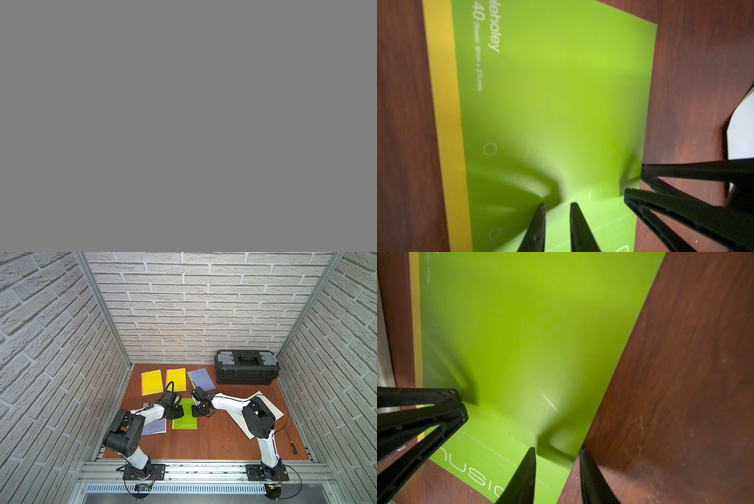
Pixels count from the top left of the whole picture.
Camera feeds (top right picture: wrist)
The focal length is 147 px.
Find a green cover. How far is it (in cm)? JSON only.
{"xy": [557, 91], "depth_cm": 9.3}
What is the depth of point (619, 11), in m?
0.108
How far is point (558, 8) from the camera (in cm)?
8.6
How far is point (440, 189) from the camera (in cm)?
7.5
